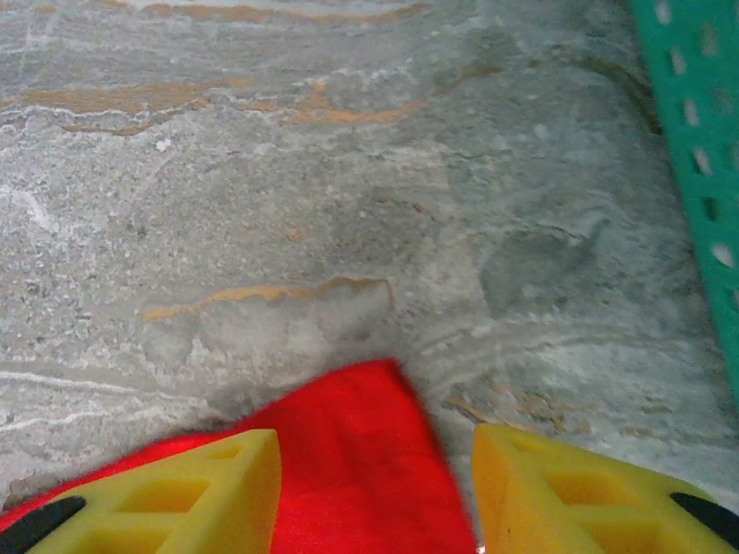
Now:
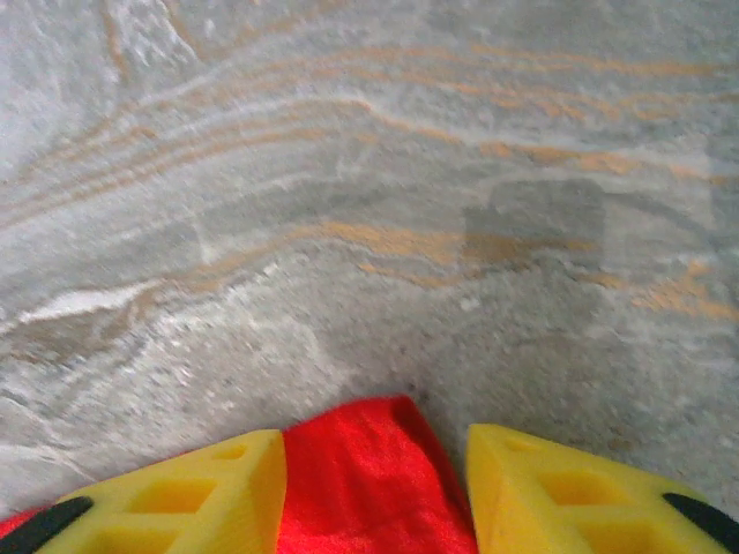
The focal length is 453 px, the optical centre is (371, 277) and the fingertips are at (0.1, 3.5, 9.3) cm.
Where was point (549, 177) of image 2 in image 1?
[205, 29]
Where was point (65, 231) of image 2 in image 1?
out of view
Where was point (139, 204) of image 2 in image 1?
out of view
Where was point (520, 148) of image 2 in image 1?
[179, 7]
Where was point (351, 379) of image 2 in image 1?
[76, 232]
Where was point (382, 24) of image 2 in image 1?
out of view
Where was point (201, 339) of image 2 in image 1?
out of view
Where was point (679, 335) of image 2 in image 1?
[318, 139]
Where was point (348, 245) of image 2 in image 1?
[49, 109]
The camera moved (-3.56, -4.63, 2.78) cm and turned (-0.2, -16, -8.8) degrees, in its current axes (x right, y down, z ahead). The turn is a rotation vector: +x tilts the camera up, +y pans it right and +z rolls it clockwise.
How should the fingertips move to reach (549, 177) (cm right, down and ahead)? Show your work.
Same point in image 1: (205, 29)
Lens distortion: small
Without the rotation = (205, 29) rotated by (0.2, 16, 8.8) degrees = (375, 27)
Shift in x = 375 − 549 = -174 px
Pixels from centre = 375 − 371 = 4 px
Depth = (focal length × move right − pixels from centre × move ahead) / shift = (453 × (-3.56) − 4 × 2.78) / (-174) = (-1612.68 − 11.12) / (-174) = -1623.8 / (-174) = 9.3 cm
Right of the camera = (x − centre x) × depth / focal length = (549 − 371) × 9.3 / 453 = 3.7 cm
Down from the camera = (y − centre y) × depth / focal length = (177 − 277) × 9.3 / 453 = -2.1 cm
From the fingertips = (right, down, depth) − fingertips = (3.7, -2.1, 9.3) − (0.1, 3.5, 9.3) = (3.6, -5.6, 0.0) cm
Is that point where the fingertips would close? no
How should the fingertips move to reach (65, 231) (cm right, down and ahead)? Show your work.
Same point in image 1: out of view, so can't triangulate
Estimated depth ≈ 13.3 cm
Right of the camera = (x − centre x) × depth / focal length = (65 − 371) × 13.3 / 453 = -9.0 cm
Down from the camera = (y − centre y) × depth / focal length = (231 − 277) × 13.3 / 453 = -1.4 cm
From the fingertips = (right, down, depth) − fingertips = (-9.0, -1.4, 13.3) − (0.1, 3.5, 9.3) = (-9.1, -4.9, 4.0) cm
Is that point where the fingertips would close? no
